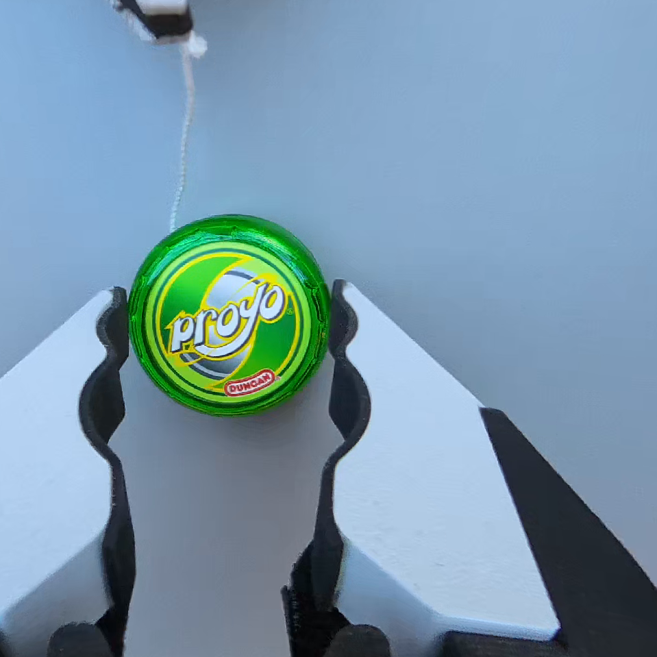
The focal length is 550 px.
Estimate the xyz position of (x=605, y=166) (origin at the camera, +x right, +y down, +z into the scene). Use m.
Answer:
(0.076, -0.046, 0.175)

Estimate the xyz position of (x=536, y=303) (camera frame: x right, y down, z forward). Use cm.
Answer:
(6.1, -0.7, 18.3)

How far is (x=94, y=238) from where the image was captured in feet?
0.54

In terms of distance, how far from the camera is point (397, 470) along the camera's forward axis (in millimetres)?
83

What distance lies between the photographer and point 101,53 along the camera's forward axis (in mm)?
152

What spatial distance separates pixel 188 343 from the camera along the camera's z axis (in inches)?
5.53

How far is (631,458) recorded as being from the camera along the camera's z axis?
0.20m

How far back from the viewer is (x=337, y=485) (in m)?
0.08

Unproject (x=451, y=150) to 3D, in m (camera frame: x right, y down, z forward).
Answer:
(0.033, -0.051, 0.170)

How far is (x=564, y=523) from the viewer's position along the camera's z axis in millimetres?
79

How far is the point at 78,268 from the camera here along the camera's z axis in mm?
165

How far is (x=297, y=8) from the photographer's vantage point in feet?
0.51
